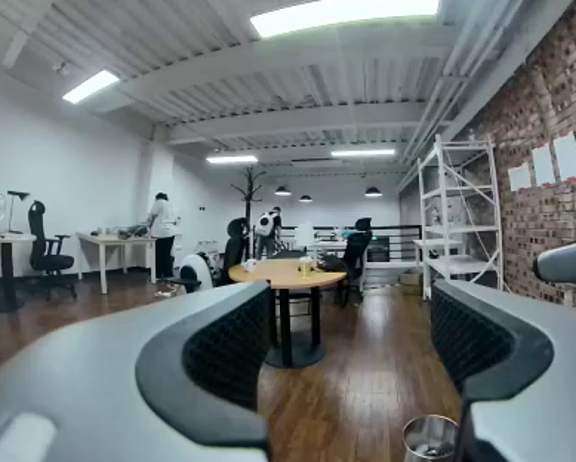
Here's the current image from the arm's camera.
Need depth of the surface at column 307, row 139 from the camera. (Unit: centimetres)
Depth: 465.9 centimetres.
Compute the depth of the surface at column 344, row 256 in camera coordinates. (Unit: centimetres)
Looks like 295.8 centimetres.
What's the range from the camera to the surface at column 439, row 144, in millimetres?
1697 millimetres from the camera.
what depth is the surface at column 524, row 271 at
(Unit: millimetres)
About 1233 millimetres.
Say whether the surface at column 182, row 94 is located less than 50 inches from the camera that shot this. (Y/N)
N.
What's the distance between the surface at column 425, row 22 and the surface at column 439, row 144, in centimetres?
I'd say 122.2 centimetres.
